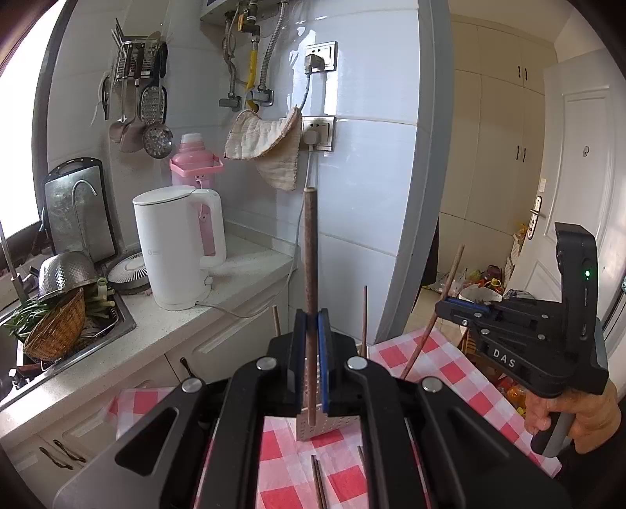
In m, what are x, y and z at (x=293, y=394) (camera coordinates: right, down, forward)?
(-0.006, 0.044, 0.070)

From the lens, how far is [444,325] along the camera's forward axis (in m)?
1.655

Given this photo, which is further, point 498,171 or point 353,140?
point 498,171

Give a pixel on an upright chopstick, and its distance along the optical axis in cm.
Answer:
(310, 251), 11.2 cm

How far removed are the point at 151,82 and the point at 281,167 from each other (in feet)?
1.648

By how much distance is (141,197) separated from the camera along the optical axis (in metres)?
0.404

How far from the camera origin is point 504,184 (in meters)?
1.582

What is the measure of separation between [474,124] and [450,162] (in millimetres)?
460

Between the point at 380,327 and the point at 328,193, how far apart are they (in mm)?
413

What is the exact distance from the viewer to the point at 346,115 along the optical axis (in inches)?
19.31

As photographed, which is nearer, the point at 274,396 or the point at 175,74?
the point at 274,396

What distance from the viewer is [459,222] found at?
195.8 centimetres

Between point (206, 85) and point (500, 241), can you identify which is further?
point (500, 241)

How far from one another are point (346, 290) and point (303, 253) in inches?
6.62

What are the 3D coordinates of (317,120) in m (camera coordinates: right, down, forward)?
(0.013, -0.341, 0.529)

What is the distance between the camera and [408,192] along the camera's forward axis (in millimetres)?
481

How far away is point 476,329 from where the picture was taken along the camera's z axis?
15.0cm

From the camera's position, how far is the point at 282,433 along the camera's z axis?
0.347m
